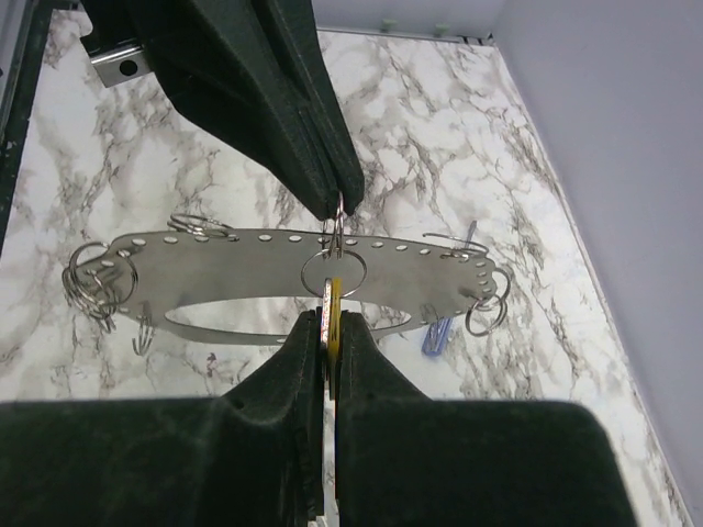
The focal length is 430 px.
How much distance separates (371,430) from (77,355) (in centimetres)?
47.3

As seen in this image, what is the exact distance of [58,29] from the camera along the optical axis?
586 mm

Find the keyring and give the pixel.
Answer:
(202, 230)

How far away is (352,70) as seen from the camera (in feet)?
2.178

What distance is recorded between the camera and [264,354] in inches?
17.86

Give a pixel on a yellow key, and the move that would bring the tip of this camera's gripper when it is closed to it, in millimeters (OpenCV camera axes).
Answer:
(334, 295), offset (0, -11, -30)

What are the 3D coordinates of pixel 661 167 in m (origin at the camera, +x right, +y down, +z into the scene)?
(0.355, -0.115, 0.493)

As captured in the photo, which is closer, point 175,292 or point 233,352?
point 175,292

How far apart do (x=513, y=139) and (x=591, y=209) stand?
16.2cm

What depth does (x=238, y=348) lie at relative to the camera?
0.451 m

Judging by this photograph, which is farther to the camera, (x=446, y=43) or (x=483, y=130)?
(x=446, y=43)

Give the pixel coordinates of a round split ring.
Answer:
(334, 271)

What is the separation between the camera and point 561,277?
1.893ft

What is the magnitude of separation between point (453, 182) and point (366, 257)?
491 mm

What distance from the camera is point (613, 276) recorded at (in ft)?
1.861

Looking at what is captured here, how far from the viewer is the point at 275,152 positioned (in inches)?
5.22

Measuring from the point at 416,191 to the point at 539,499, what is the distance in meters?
0.576

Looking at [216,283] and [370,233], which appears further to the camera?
[370,233]

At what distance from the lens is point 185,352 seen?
438 mm

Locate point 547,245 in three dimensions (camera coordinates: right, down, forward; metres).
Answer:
(0.267, -0.030, 0.595)
